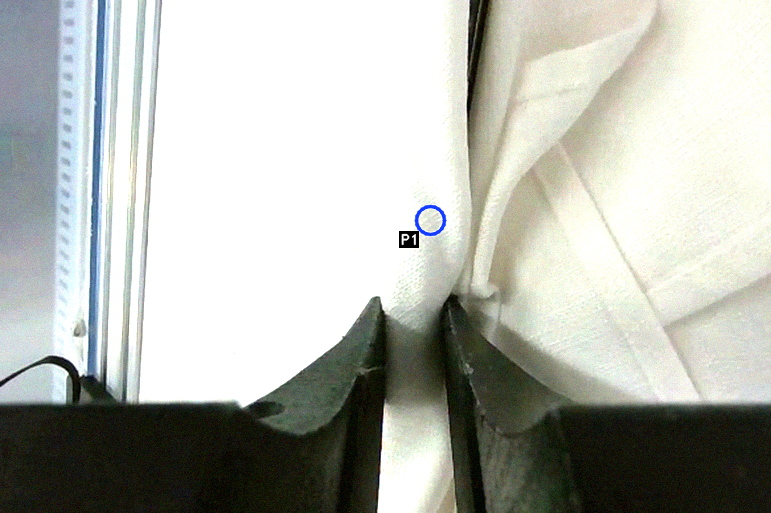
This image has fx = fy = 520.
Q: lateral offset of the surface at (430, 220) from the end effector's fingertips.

It's 0.4 centimeters right.

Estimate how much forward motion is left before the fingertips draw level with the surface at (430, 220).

I'd say 0.7 centimeters.

